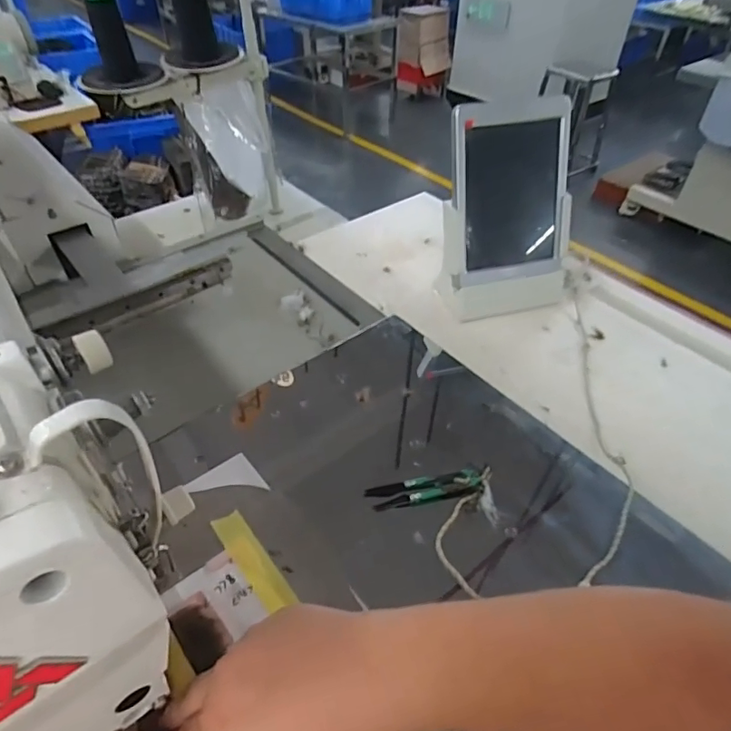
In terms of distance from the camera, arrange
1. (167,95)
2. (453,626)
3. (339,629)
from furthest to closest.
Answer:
(167,95) → (453,626) → (339,629)

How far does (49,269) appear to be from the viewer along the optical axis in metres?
0.676

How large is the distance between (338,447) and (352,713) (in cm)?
26.7

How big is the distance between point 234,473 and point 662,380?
0.479 meters

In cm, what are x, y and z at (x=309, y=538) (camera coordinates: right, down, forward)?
(-4.8, 14.8, 43.9)

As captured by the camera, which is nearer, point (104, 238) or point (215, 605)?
point (215, 605)

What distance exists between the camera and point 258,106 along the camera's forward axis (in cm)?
91.8

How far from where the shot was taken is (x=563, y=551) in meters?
0.436

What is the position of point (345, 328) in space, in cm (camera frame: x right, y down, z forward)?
(-2.6, -4.6, 64.8)

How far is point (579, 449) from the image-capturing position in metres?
0.525

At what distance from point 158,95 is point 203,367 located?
48.6cm

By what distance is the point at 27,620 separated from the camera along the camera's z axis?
0.176 metres

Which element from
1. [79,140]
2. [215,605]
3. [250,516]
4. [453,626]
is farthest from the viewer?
[79,140]

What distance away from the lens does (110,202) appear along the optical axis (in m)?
1.511

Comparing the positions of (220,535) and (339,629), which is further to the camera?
(220,535)

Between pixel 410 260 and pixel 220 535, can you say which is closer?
pixel 220 535

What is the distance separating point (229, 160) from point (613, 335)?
691 mm

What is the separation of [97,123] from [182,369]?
1421 mm

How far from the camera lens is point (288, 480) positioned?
482 millimetres

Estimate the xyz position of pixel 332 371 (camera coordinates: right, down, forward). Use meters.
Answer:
(-0.037, 0.007, 0.578)

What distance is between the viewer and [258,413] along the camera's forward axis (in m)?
0.533

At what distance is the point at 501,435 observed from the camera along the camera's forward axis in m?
0.513

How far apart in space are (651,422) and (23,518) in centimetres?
55.8
